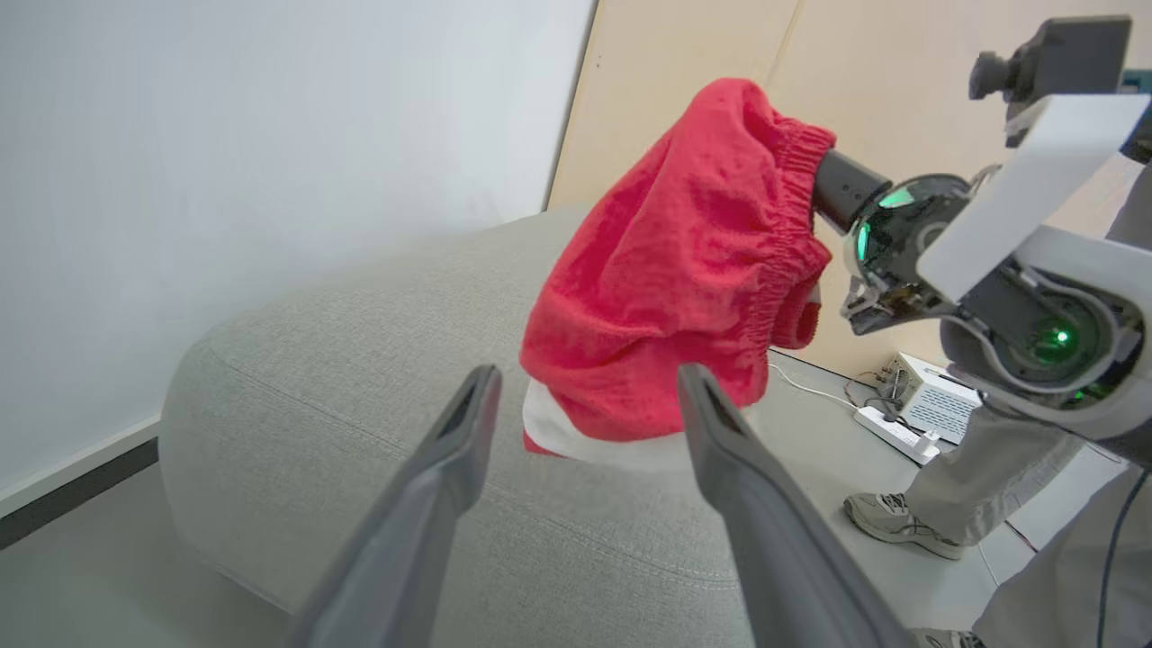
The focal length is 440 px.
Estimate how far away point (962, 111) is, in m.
1.195
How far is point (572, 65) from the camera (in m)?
1.264
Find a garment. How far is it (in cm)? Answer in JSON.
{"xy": [683, 269], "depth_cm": 15.7}
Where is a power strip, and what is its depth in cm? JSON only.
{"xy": [890, 428], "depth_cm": 130.6}
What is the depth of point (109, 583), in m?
0.444
